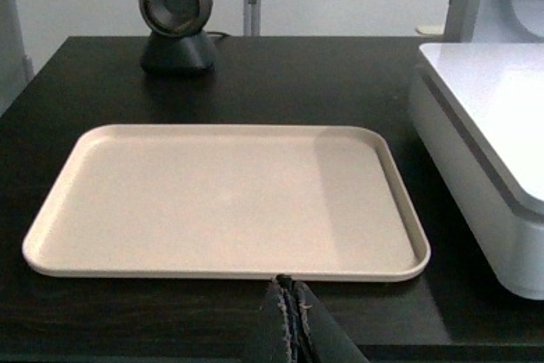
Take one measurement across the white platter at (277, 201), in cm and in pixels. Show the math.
Real size ≈ 30.4 cm
Endpoints: (46, 198), (411, 204)
Apparent size = √((411 - 46)² + (204 - 198)²) = 365 px
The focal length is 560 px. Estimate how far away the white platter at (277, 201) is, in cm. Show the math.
Depth = focal length × real size / apparent size = 560 × 30.4 / 365 = 46.6 cm
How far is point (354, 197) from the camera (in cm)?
48.6
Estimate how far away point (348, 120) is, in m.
0.612
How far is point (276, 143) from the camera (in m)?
0.567
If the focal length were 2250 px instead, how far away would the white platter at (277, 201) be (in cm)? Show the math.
Depth = focal length × real size / apparent size = 2250 × 30.4 / 365 = 187.4 cm
